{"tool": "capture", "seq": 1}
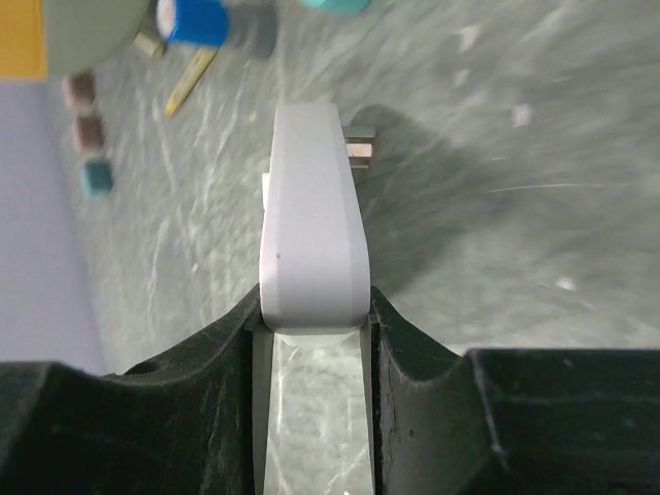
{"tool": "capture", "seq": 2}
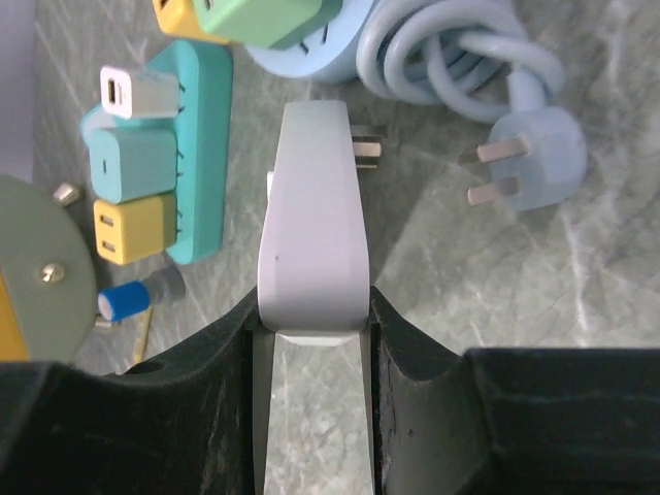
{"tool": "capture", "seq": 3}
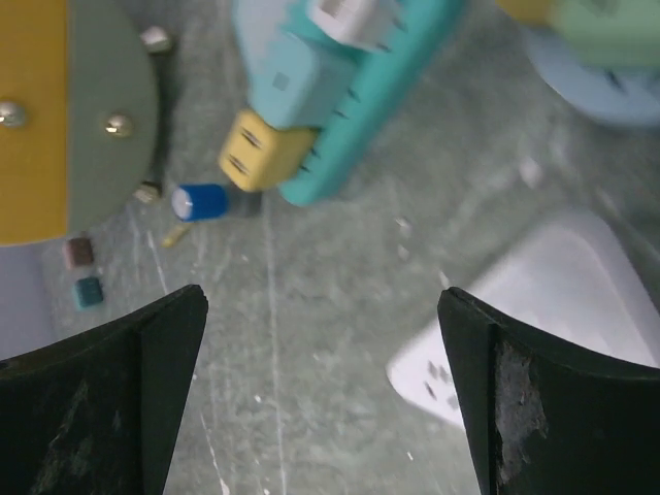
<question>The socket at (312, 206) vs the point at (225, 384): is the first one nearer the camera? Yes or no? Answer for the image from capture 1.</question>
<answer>no</answer>
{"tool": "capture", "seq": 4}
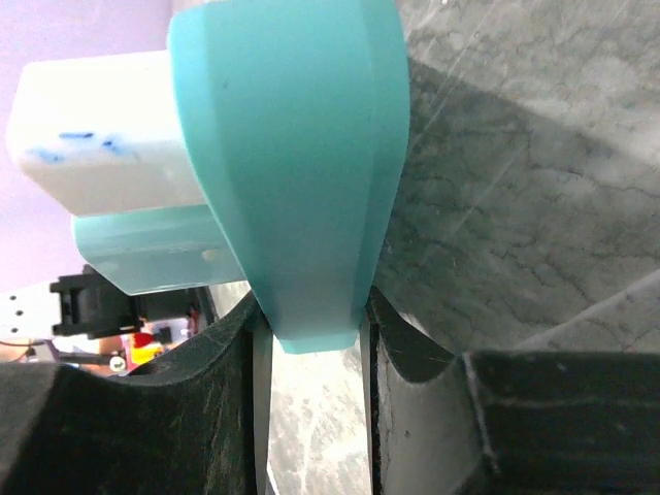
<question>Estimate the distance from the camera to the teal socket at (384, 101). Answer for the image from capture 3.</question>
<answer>roughly 22.5 centimeters</answer>
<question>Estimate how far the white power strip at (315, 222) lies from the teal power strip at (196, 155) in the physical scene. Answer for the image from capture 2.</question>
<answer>roughly 16.5 centimeters</answer>
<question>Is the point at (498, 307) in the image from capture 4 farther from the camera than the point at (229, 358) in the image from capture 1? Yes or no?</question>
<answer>yes</answer>
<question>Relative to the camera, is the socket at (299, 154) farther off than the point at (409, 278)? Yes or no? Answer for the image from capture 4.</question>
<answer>no</answer>
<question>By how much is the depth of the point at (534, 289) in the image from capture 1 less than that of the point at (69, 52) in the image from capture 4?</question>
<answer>40.8 centimeters</answer>
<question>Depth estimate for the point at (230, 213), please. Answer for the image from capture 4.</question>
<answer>roughly 6.7 centimeters</answer>
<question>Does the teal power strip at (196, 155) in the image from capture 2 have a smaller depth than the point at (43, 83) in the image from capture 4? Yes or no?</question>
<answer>no</answer>
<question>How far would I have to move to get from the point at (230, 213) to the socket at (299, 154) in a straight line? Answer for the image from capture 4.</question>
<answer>roughly 1.8 centimeters</answer>
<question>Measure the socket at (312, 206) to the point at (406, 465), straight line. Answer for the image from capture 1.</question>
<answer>roughly 8.0 centimeters</answer>
